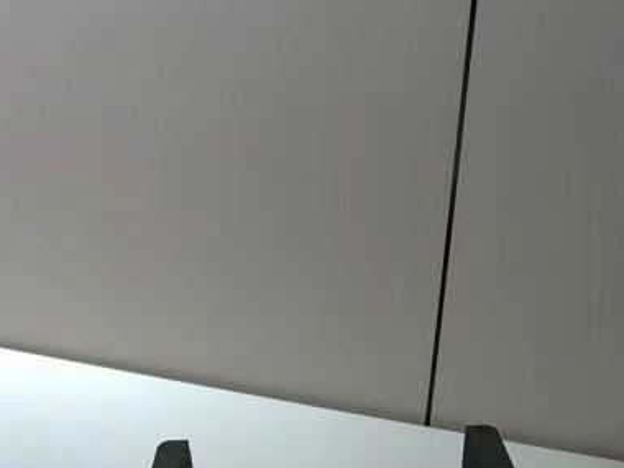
1. Distance from camera to the spot at pixel (422,339): does it exceed 30 centimetres? Reply YES or NO.
YES
2. Where along the depth axis is the spot at pixel (404,5), counting from the camera? [centimeters]
46.6 centimetres
3. how about the spot at pixel (610,23), is it farther than 100 centimetres from the camera
Reply YES or NO.
NO
4. What is the depth value of the spot at pixel (458,332)? [centimeters]
52.2 centimetres
